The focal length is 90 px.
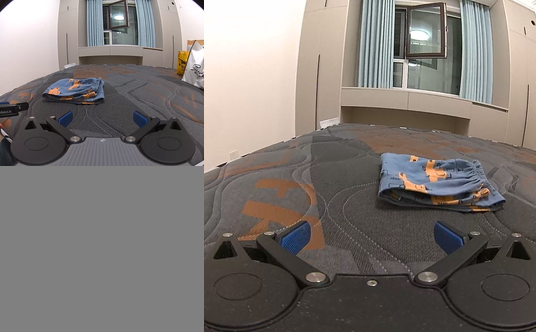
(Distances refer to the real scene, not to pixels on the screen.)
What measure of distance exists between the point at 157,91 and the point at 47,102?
1.605 ft

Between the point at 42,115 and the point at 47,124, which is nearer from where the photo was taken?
the point at 47,124

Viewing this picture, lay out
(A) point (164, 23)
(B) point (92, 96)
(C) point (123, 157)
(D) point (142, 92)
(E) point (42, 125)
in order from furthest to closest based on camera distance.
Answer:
(A) point (164, 23) → (D) point (142, 92) → (B) point (92, 96) → (E) point (42, 125) → (C) point (123, 157)

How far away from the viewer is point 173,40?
138.6 cm

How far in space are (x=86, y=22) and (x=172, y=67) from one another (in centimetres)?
231.3

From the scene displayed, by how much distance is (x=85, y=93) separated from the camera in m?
0.326

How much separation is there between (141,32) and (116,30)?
67.3cm

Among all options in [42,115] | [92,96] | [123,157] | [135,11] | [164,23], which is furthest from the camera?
[135,11]

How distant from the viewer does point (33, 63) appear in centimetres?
126.9

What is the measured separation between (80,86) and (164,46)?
6.367 feet

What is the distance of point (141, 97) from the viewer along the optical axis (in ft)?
1.188

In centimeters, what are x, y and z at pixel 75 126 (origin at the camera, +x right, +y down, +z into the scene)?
(-7.0, 9.2, 21.4)

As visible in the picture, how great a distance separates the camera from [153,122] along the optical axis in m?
0.076

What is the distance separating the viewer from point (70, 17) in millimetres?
1553

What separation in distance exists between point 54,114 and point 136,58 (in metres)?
1.983

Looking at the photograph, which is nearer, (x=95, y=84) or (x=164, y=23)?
(x=95, y=84)

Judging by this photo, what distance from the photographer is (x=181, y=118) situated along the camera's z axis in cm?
20.6

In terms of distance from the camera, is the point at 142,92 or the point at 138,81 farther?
the point at 138,81

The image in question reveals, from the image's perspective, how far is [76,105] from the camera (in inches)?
12.09

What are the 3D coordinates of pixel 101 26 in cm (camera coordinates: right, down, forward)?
(-5.1, -152.4, 193.3)

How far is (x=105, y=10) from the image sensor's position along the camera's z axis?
6.301 ft

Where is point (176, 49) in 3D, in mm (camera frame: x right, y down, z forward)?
(1521, -839, 1435)

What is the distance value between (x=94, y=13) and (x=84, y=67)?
1.730 m
